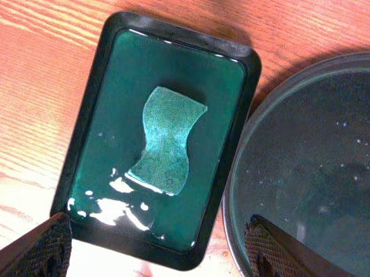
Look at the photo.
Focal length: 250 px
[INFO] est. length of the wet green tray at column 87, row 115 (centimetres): 27.6
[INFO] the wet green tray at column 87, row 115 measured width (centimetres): 19.1
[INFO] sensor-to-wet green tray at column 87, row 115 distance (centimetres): 31.1
